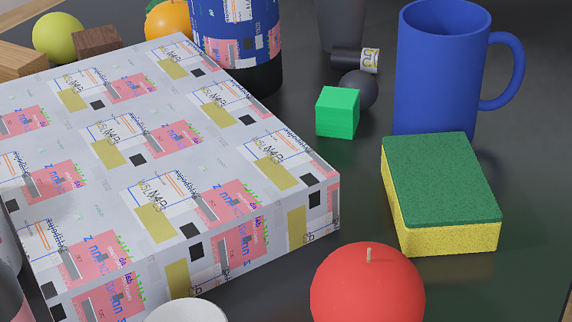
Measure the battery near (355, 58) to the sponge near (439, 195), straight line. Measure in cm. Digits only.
24.7
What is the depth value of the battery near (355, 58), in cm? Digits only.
69.4
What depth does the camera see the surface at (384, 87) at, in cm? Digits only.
68.4
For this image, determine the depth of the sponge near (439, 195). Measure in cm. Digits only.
49.0
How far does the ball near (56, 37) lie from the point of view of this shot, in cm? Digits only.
71.7
